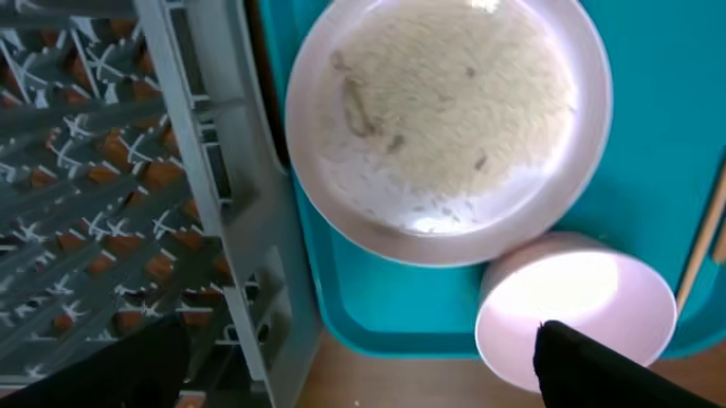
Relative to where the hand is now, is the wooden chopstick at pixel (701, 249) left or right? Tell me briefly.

Hmm, right.

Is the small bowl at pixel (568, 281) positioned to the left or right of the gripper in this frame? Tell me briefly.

Right, judging by the image.

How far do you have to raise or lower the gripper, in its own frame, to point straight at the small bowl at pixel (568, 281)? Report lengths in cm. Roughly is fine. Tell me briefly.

You'd move 9 cm down.

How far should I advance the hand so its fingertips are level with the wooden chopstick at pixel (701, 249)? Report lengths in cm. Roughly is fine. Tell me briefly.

It's 14 cm.

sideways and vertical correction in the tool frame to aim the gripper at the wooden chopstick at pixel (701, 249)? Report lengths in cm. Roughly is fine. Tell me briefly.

You'd move 23 cm right and 6 cm down.

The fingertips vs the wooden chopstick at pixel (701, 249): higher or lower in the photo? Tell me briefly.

In the photo, the fingertips appear lower than the wooden chopstick at pixel (701, 249).

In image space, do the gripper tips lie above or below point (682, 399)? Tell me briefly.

The gripper tips appear above point (682, 399) in the shot.

